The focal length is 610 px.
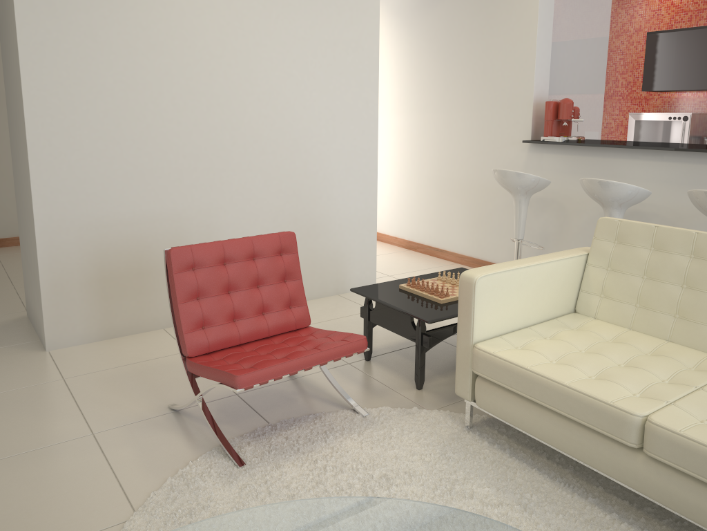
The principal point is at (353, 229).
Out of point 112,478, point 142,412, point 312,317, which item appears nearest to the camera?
point 112,478

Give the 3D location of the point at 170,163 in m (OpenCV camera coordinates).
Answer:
(-1.18, -0.42, 3.94)

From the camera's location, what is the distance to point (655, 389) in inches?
88.0

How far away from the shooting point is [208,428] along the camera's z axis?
110 inches

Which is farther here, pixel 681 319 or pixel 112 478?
pixel 681 319

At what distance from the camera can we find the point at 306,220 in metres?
4.59

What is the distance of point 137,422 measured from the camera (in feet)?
9.39

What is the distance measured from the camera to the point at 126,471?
2.47 metres

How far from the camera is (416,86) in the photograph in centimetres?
616

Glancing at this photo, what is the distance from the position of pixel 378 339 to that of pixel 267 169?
4.70 feet

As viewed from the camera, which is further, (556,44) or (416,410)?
(556,44)

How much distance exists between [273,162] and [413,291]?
60.2 inches

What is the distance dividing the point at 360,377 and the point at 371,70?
8.05 feet

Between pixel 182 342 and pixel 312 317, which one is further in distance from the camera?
pixel 312 317

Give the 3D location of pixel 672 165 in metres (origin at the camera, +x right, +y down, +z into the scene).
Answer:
(2.16, -0.43, 4.13)

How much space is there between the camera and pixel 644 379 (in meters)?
2.31

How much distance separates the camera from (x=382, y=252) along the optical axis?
20.9 ft

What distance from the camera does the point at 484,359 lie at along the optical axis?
259 cm

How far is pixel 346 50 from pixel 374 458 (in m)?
3.05

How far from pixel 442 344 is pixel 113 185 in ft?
7.44

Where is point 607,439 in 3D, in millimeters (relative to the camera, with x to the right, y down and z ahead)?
(901, 745, 2170)

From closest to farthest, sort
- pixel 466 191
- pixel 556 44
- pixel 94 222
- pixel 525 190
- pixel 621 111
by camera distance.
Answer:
pixel 94 222 → pixel 525 190 → pixel 556 44 → pixel 466 191 → pixel 621 111

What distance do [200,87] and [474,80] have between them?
2625 mm
